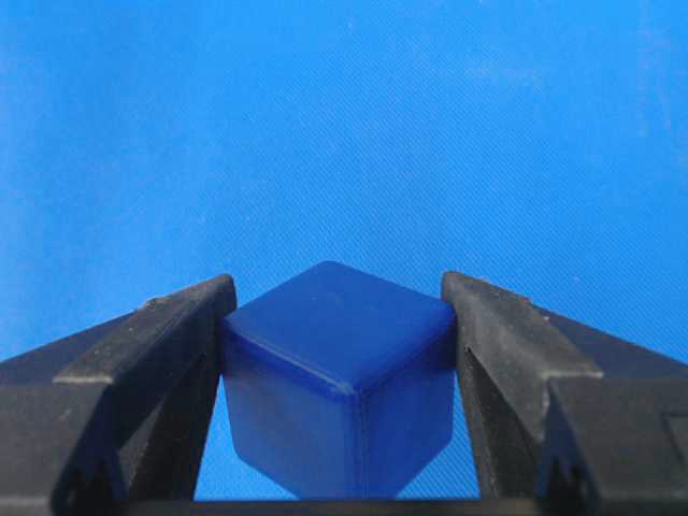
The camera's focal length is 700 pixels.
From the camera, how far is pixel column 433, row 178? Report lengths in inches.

It's about 9.3 inches away.

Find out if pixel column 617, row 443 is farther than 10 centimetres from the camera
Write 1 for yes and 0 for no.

0

